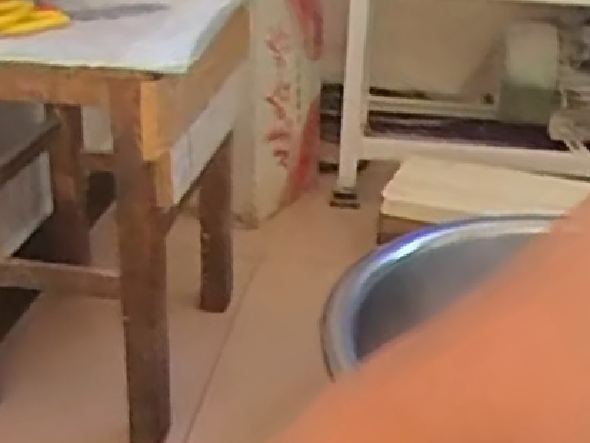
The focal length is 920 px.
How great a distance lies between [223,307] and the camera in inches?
47.59

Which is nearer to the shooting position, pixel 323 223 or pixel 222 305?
pixel 222 305

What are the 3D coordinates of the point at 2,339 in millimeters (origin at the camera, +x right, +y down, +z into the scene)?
(-312, 126, 972)

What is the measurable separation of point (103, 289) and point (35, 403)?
18.9cm

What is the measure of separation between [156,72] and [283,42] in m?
0.563

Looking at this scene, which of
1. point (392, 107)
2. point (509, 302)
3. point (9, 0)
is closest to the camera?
point (509, 302)

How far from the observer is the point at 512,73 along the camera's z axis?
1529 millimetres

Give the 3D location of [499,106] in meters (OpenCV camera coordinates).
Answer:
(0.342, -0.192, 1.562)

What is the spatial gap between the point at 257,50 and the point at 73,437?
55.9 cm

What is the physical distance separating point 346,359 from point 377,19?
0.786m

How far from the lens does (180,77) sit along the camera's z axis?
0.779m

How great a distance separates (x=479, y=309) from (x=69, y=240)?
1.047m

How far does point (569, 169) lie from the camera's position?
1439mm

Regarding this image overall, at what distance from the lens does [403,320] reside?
97.0 centimetres

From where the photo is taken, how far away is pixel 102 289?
888 millimetres

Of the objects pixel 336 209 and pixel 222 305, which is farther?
pixel 336 209

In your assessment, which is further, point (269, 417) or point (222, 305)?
point (222, 305)

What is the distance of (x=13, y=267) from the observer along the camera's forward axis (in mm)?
884

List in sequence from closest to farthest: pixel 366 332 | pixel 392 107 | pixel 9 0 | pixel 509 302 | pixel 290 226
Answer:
pixel 509 302, pixel 9 0, pixel 366 332, pixel 290 226, pixel 392 107

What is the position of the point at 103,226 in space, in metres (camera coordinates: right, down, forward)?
(-0.273, 0.007, 1.308)

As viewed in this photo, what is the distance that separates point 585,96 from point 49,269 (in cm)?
95.8

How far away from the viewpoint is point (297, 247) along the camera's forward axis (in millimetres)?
1402

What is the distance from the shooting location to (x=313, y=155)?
4.986ft
